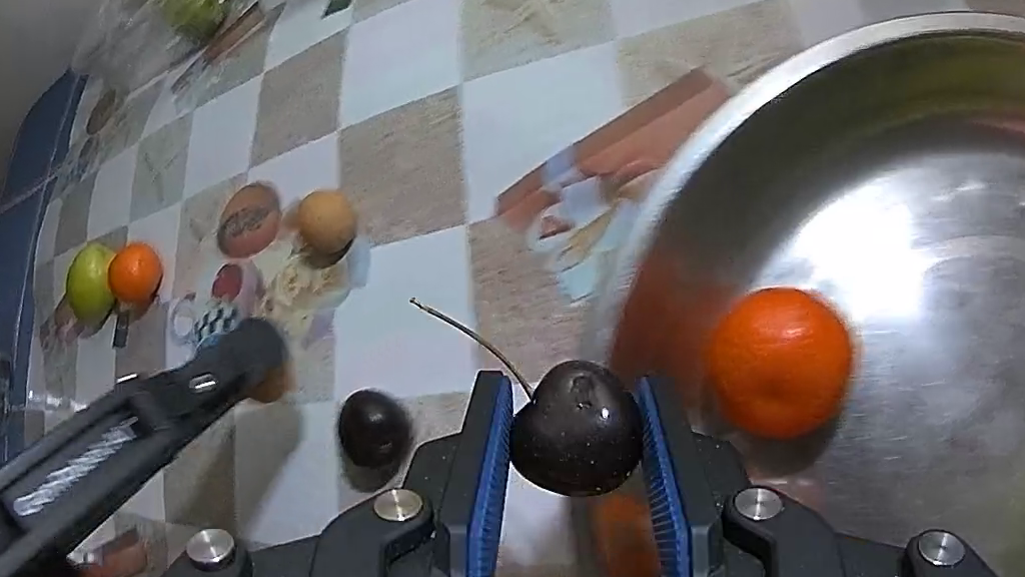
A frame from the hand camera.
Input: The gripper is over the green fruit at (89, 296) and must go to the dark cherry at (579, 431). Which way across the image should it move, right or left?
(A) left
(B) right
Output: (B) right
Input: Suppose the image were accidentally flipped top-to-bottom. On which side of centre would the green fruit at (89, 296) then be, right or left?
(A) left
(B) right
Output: (A) left
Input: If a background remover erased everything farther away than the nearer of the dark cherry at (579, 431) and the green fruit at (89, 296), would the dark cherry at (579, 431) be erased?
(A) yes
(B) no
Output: (B) no
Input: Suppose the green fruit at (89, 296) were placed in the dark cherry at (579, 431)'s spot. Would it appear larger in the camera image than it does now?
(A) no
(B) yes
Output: (B) yes
